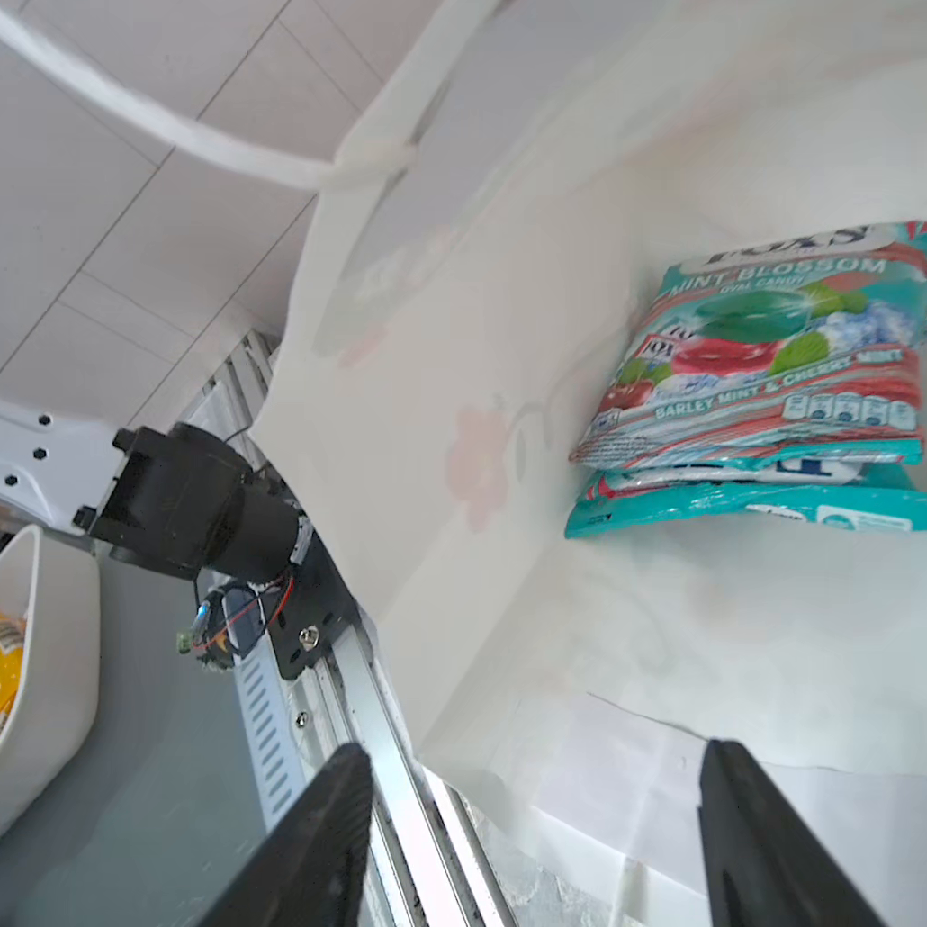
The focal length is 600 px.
If the camera swivels sideways, in which direction, right or left, does the gripped packet located at <772, 357> get centred before it is lost?
right
In standard image coordinates, where y grows downward, which of the gripped packet located at <772, 357> or the green packet located at <880, 504> has the smaller y value?
the gripped packet
Which way does the gripped packet located at <772, 357> travel if it's shoved outward, away from the photo's middle, left or right?
right
With a dark bar growing down from the image's top, would the green packet located at <880, 504> stay uncovered longer than the gripped packet located at <772, 357>?
yes
